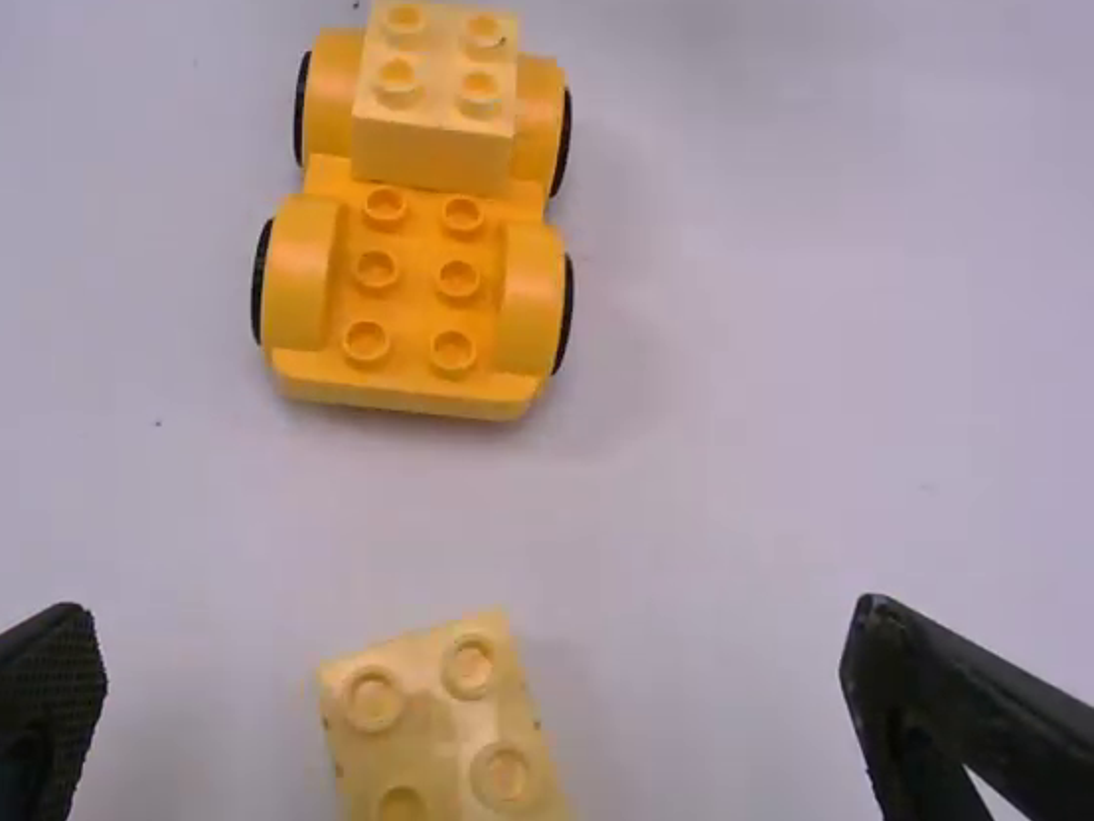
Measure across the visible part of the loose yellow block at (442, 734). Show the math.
Real size ≈ 3.2 cm
Edges: (331, 757), (536, 716)
Apparent size = sqrt((536 - 331)^2 + (757 - 716)^2) = 209 px
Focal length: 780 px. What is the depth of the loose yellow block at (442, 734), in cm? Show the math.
Distance from the camera = focal length * real size / apparent size = 780 * 3.2 / 209 = 11.9 cm
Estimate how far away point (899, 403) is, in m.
0.178
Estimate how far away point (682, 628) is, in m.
0.149
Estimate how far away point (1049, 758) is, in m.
0.062
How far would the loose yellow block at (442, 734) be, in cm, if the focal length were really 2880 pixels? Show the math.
Distance from the camera = focal length * real size / apparent size = 2880 * 3.2 / 209 = 44.1 cm
